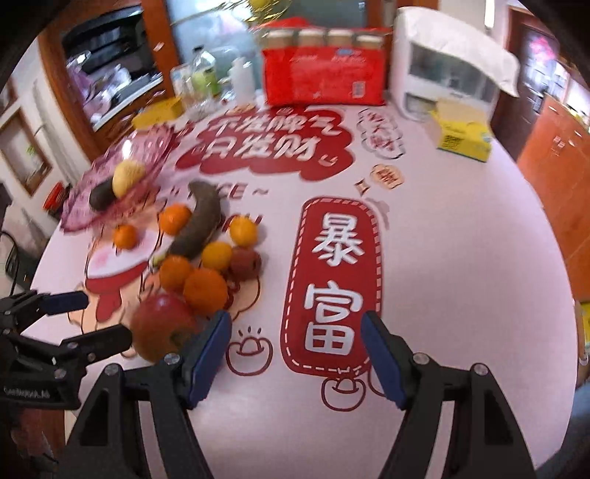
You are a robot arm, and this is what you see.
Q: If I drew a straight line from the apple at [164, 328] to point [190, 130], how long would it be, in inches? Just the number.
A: 18.8
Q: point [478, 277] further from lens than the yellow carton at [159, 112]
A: no
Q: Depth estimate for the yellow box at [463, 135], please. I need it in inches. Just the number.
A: 11.8
